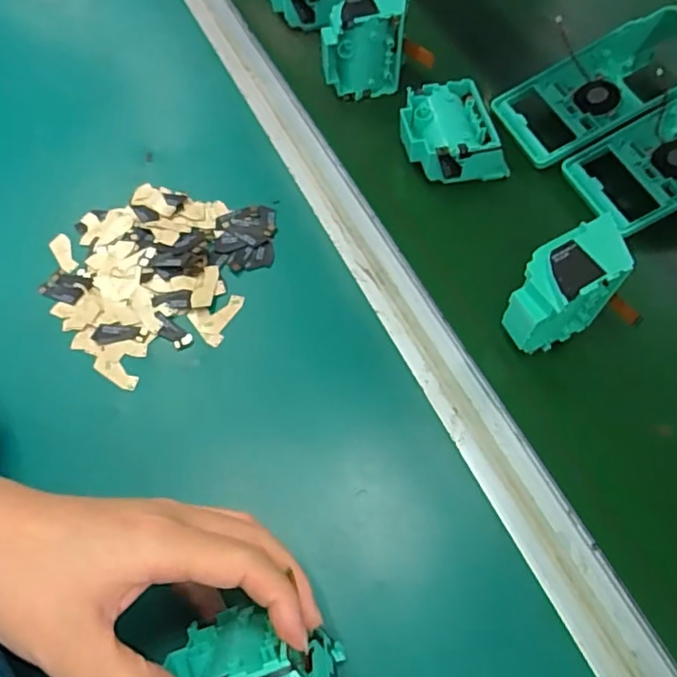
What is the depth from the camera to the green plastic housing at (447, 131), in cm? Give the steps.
Edge pixels: (399, 135), (499, 135)
Physical span across the view ≈ 7.9 cm
Apparent span = 499 - 399 = 100 px
Focal length ≈ 570 px
Depth = focal length × physical span / apparent span = 570 × 7.9 / 100 = 45.0 cm
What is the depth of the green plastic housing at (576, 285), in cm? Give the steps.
Edge pixels: (501, 322), (629, 249)
Physical span across the view ≈ 9.4 cm
Apparent span = √((629 - 501)² + (322 - 249)²) = 147 px
Depth = focal length × physical span / apparent span = 570 × 9.4 / 147 = 36.4 cm
